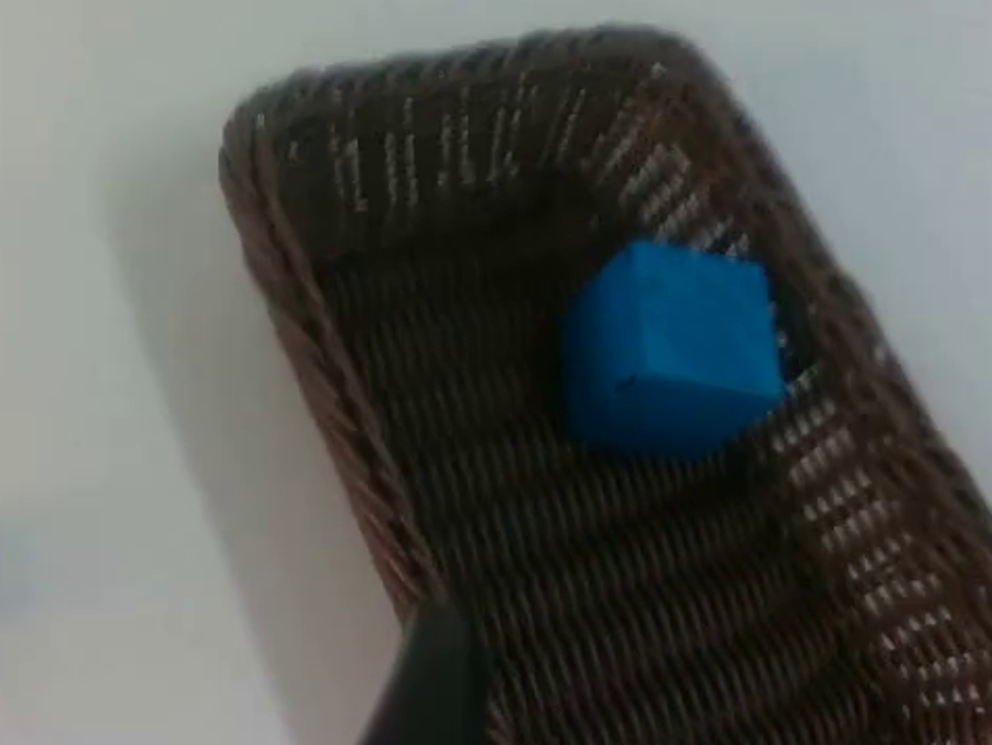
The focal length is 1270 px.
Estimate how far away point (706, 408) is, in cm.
40.7
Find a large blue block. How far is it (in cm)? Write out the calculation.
Pixel: (670, 346)
Endpoints: (560, 349), (778, 349)
Apparent size = 778 - 560 = 218 px
Physical size ~ 7.1 cm
Distance from the camera = focal length * physical size / apparent size = 1270 * 7.1 / 218 = 41.4 cm
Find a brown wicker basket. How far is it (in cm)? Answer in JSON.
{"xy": [329, 356], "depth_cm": 35.6}
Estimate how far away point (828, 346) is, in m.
0.421
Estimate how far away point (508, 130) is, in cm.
45.1
